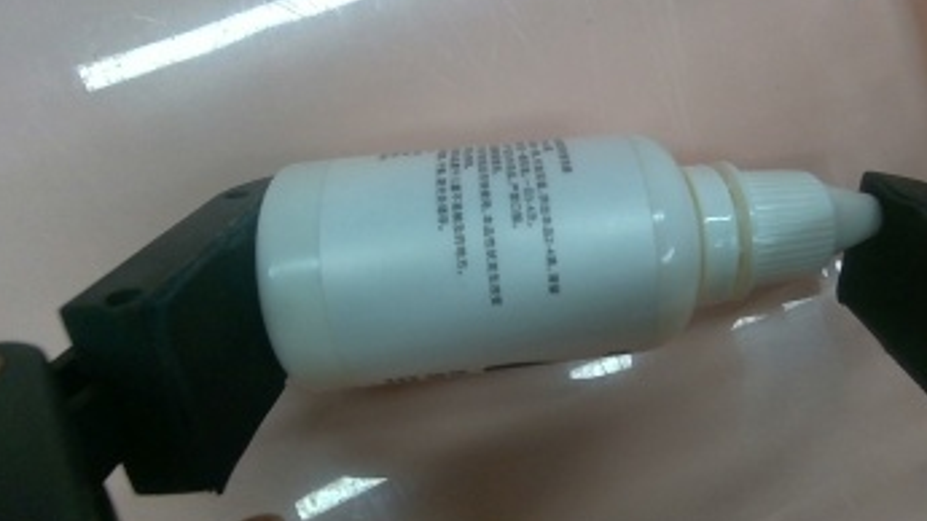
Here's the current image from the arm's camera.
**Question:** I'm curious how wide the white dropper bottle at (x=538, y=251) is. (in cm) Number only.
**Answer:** 2.7

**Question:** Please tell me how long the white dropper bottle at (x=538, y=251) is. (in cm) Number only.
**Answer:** 7.9

